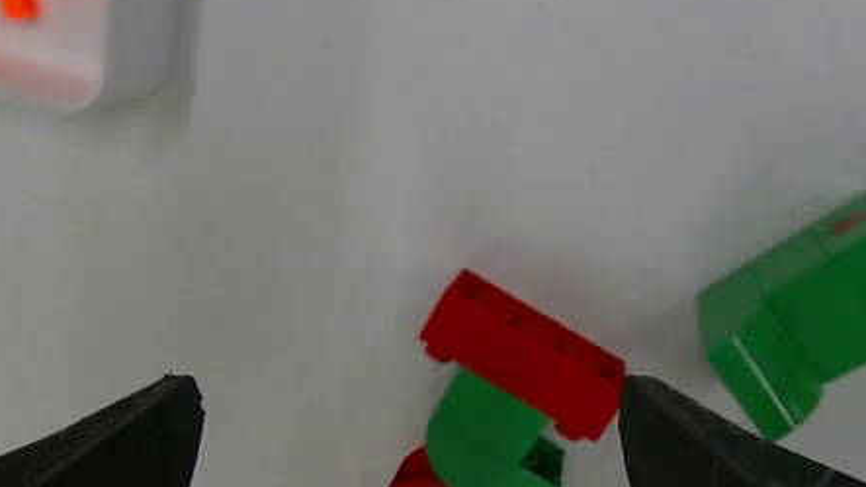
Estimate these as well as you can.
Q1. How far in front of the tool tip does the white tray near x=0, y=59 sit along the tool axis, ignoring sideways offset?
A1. 6.1 in

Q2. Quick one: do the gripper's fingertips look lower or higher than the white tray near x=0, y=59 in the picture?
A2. lower

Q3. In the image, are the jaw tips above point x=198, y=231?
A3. no

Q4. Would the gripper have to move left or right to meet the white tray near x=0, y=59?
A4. left

